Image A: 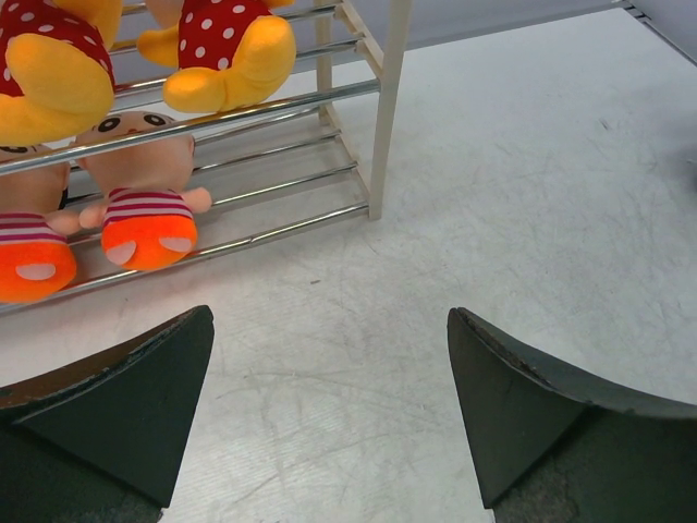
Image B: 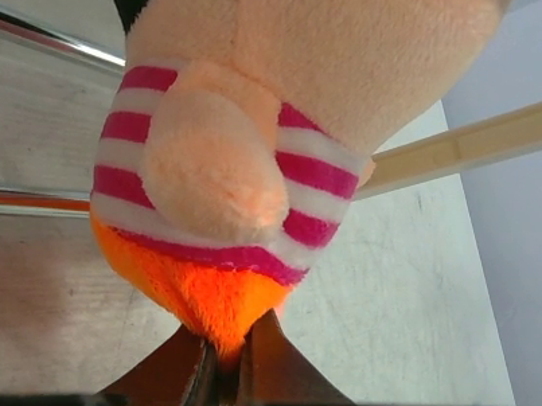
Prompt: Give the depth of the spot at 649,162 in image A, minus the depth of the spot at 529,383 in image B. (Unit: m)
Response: -0.204 m

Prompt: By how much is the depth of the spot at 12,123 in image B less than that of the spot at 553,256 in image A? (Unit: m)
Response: 0.305 m

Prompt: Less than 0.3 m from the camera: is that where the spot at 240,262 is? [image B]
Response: yes

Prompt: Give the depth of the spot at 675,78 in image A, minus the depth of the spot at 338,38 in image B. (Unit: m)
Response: 0.566 m

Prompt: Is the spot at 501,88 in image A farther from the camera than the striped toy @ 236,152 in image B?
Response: yes

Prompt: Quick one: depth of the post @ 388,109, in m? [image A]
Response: about 0.370 m

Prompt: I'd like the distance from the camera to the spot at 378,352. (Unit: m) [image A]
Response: about 0.430 m

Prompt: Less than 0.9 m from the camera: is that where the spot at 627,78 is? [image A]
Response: yes

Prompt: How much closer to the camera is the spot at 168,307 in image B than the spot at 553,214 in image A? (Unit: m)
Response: 0.414 m

